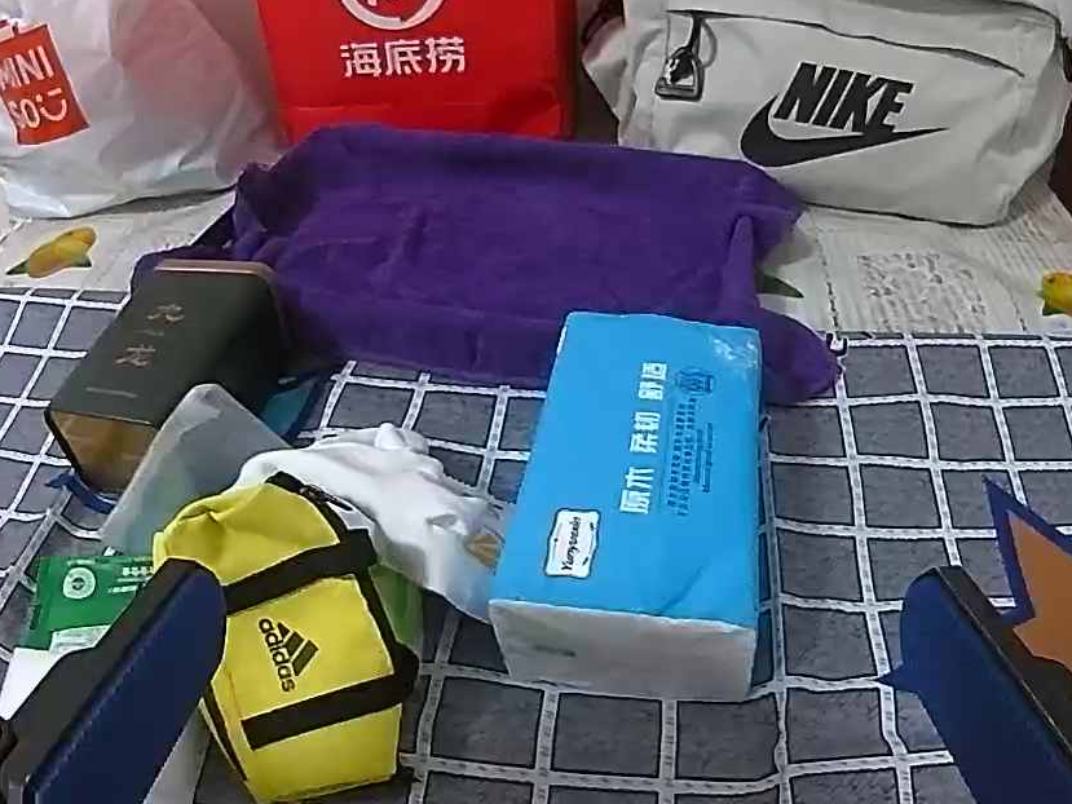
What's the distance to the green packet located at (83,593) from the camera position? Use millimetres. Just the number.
290
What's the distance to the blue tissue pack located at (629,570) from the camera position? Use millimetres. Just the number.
249
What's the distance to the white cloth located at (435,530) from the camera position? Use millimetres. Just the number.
269
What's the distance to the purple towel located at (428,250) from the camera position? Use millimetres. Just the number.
497
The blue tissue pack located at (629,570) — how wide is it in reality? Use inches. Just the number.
3.3
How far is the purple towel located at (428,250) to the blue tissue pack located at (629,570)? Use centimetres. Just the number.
30.0
